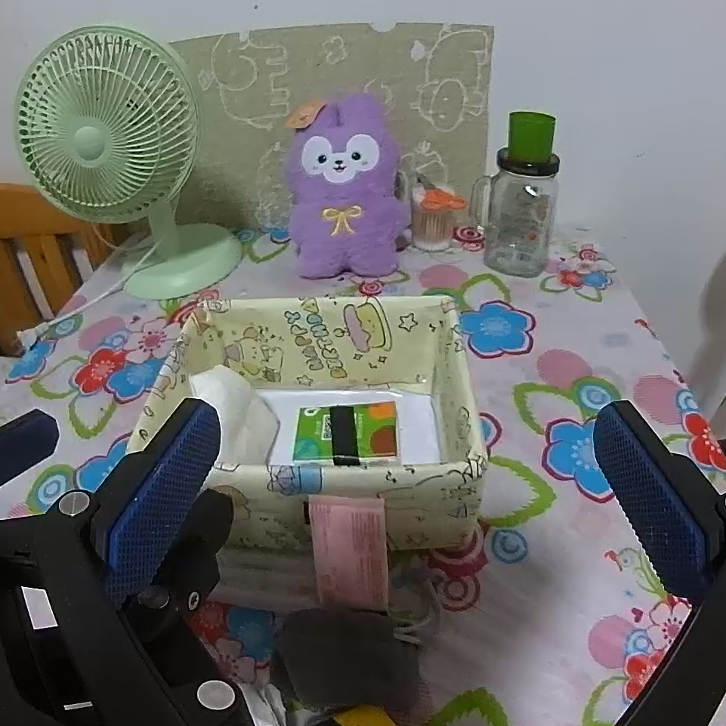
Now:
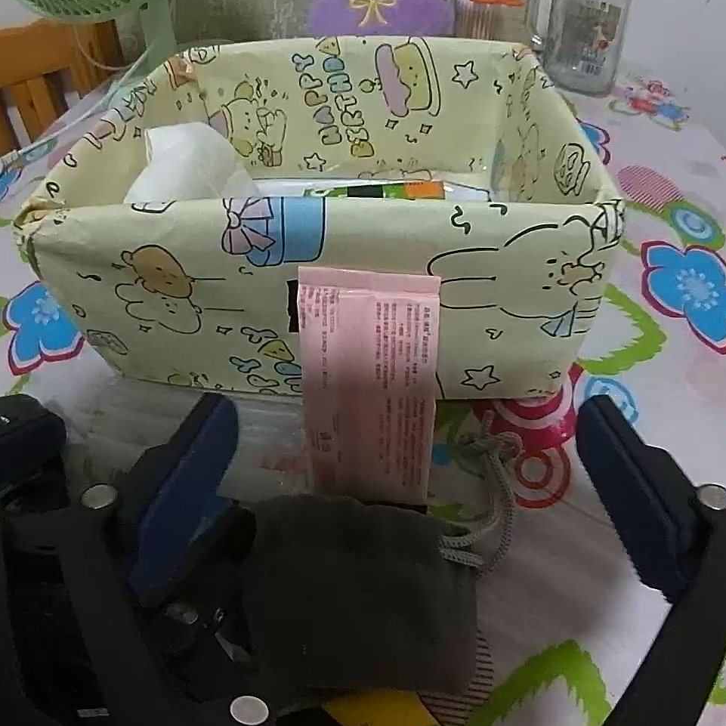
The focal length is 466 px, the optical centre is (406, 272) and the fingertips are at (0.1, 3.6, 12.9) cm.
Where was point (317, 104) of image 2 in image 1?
[304, 345]
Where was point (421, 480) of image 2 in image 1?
[383, 598]
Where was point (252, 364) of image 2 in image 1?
[279, 534]
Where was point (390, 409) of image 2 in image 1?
[363, 563]
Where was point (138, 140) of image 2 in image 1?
[184, 383]
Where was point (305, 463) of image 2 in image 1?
[316, 590]
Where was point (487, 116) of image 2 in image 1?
[426, 348]
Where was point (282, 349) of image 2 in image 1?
[298, 528]
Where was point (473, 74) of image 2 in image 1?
[413, 321]
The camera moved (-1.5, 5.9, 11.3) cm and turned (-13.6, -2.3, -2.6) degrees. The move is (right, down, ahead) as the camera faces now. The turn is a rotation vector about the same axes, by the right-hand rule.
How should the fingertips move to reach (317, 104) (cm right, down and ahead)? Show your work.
Match in image 1: (304, 345)
Lens distortion: too large to triangulate
Depth ≈ 23.8 cm
Right of the camera ≈ -4.8 cm
Down from the camera ≈ -9.1 cm
From the fingertips = (right, down, depth) - fingertips = (-4.8, -9.1, 23.8) - (0.1, 3.6, 12.9) = (-4.9, -12.7, 10.9) cm
Between the fingers? no
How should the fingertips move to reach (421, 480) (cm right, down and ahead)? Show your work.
Match in image 1: (383, 598)
Lens distortion: too large to triangulate
Depth ≈ 13.5 cm
Right of the camera ≈ 0.5 cm
Down from the camera ≈ 6.5 cm
From the fingertips = (right, down, depth) - fingertips = (0.5, 6.5, 13.5) - (0.1, 3.6, 12.9) = (0.4, 2.9, 0.6) cm
Between the fingers? no
